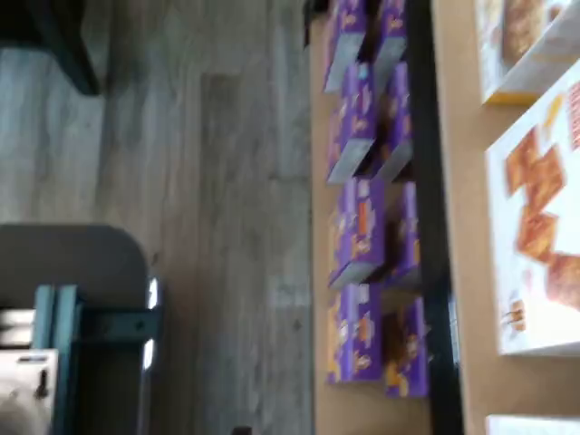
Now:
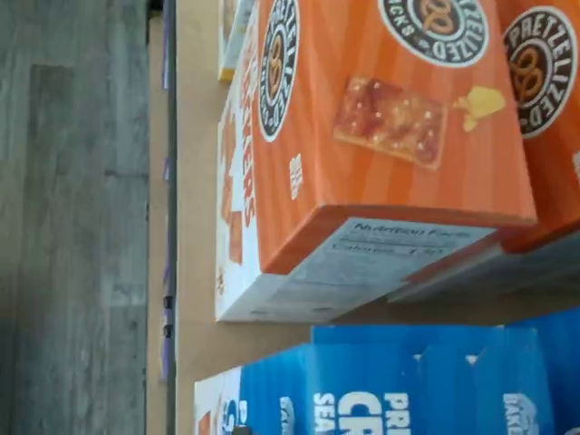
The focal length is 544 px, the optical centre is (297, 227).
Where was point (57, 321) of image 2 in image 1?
[230, 318]
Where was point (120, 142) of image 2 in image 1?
[281, 147]
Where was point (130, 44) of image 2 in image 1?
[289, 50]
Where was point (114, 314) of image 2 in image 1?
[280, 314]
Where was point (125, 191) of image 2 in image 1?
[287, 195]
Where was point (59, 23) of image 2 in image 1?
[224, 32]
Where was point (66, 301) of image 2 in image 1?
[237, 300]
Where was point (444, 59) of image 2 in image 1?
out of view
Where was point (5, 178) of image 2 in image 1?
[182, 182]
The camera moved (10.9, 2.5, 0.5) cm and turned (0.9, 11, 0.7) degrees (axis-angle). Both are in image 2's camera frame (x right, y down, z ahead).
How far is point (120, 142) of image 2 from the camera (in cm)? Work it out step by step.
Same point in image 1: (281, 147)
Lens distortion: small
Without the rotation = (281, 147) rotated by (-0.9, -11, -0.7) degrees = (174, 155)
Disparity in x = 174 - 120 = 54 px
Pixels from centre = 174 - 297 = -123 px
Depth = (focal length * move right - pixels from centre * move ahead) / disparity = (544 * 10.9 - (-123) * 0.5) / 54 = (5929.6 - (-61.5)) / 54 = 5991.1 / 54 = 110.9 cm
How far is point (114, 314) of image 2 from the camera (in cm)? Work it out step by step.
Same point in image 1: (280, 314)
Lens distortion: small
Without the rotation = (280, 314) rotated by (-0.9, -11, -0.7) degrees = (174, 326)
Disparity in x = 174 - 114 = 60 px
Pixels from centre = 174 - 297 = -123 px
Depth = (focal length * move right - pixels from centre * move ahead) / disparity = (544 * 10.9 - (-123) * 0.5) / 60 = (5929.6 - (-61.5)) / 60 = 5991.1 / 60 = 99.9 cm
